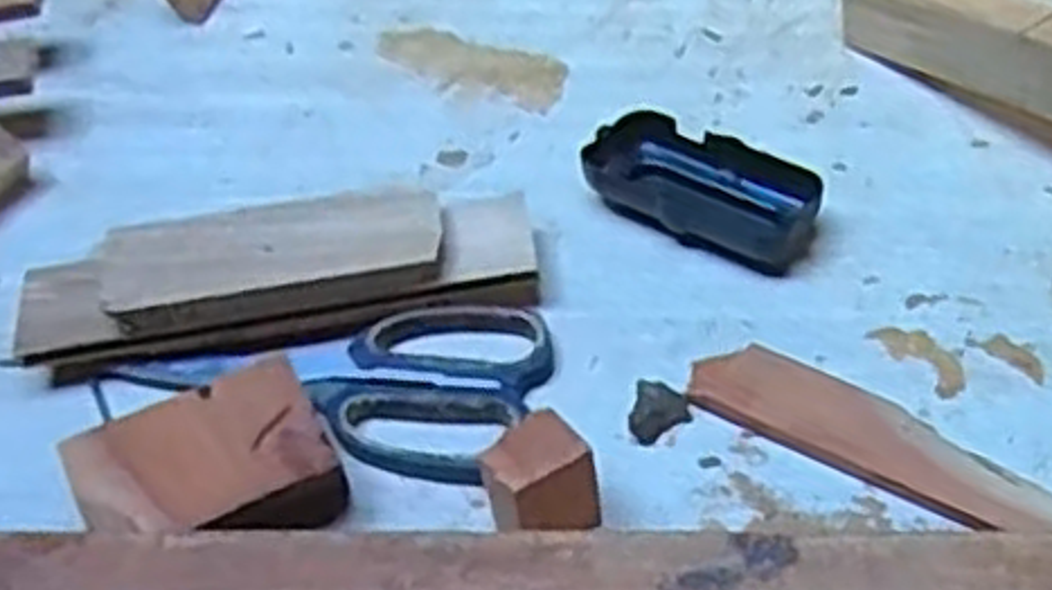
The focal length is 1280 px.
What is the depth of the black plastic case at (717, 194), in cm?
60.0
